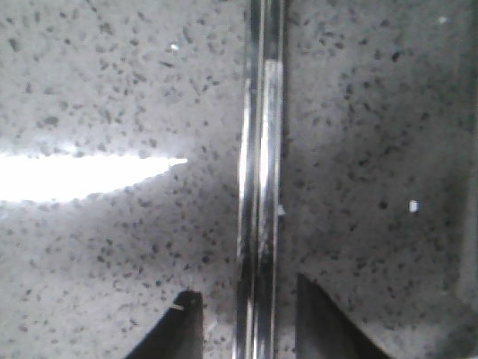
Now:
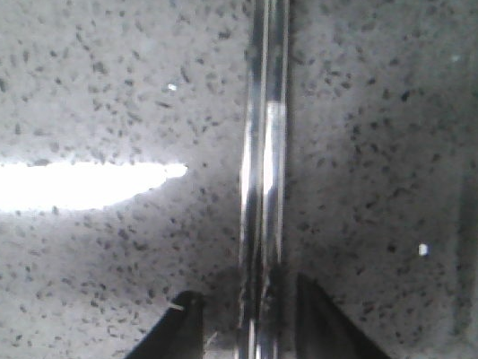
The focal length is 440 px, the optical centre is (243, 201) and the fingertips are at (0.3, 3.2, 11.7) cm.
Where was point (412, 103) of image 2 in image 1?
[402, 63]
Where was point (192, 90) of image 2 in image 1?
[193, 49]
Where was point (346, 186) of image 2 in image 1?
[340, 144]
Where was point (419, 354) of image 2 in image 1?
[410, 309]
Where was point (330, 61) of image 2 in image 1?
[324, 22]
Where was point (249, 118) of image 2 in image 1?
[248, 76]
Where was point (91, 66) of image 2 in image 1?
[98, 27]
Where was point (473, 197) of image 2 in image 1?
[461, 155]
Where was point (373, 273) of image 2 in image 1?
[366, 229]
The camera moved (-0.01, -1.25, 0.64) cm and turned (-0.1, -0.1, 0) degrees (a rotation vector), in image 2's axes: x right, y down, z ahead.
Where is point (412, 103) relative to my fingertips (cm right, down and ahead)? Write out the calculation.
Same point in image 1: (402, 63)
Lens distortion: small
With the camera's turn undone = (402, 63) rotated by (0.1, 0.1, 0) degrees = (403, 62)
Disparity in y = 62 - 103 = -41 px
Pixels from centre = 62 - 201 = -139 px
Depth = (focal length * move down - pixels from centre * move ahead) / disparity = (440 * (-1.25) - (-139) * 0.64) / (-41) = (-550 - (-88.96)) / (-41) = -461.04 / (-41) = 11.2 cm
Right of the camera = (x - centre x) * depth / focal length = (412 - 243) * 11.2 / 440 = 4.3 cm
Down from the camera = (y - centre y) * depth / focal length = (103 - 201) * 11.2 / 440 = -2.5 cm
From the fingertips = (right, down, depth) - fingertips = (4.3, -2.5, 11.2) - (0.3, 3.2, 11.7) = (4.0, -5.7, -0.5) cm
Would the fingertips close on that exact spot? no
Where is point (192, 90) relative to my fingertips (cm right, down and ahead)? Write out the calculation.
Same point in image 1: (193, 49)
Lens distortion: small
With the camera's turn undone = (193, 49) rotated by (0.1, 0.1, 0) degrees = (194, 48)
Disparity in y = 48 - 90 = -42 px
Pixels from centre = 48 - 201 = -153 px
Depth = (focal length * move down - pixels from centre * move ahead) / disparity = (440 * (-1.25) - (-153) * 0.64) / (-42) = (-550 - (-97.92)) / (-42) = -452.08 / (-42) = 10.8 cm
Right of the camera = (x - centre x) * depth / focal length = (192 - 243) * 10.8 / 440 = -1.3 cm
Down from the camera = (y - centre y) * depth / focal length = (90 - 201) * 10.8 / 440 = -2.7 cm
From the fingertips = (right, down, depth) - fingertips = (-1.3, -2.7, 10.8) - (0.3, 3.2, 11.7) = (-1.6, -5.9, -0.9) cm
Would the fingertips close on that exact spot? no
